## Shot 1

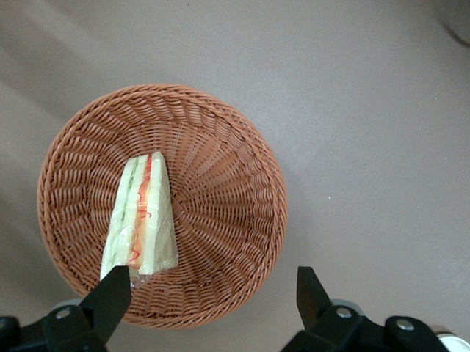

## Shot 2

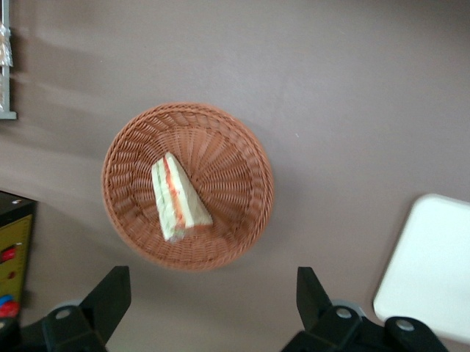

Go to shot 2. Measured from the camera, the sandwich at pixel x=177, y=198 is 17 in away.
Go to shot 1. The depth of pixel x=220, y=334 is 16 in.
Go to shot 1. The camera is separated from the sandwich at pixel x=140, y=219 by 11 in.
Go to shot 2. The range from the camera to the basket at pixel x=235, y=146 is 20 in.
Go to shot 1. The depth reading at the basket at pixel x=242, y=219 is 15 in.
